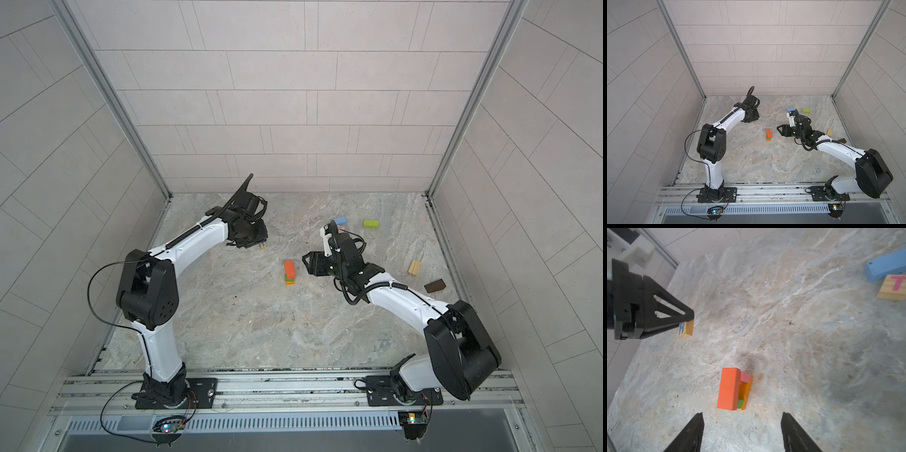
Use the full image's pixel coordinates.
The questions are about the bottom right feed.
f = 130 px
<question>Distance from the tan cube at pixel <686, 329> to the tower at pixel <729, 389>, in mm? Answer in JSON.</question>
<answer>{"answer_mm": 118}</answer>
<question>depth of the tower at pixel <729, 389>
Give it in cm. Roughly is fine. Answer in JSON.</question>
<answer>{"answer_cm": 19}</answer>
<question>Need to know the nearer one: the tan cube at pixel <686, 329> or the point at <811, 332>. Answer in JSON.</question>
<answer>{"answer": "tan cube at pixel <686, 329>"}</answer>
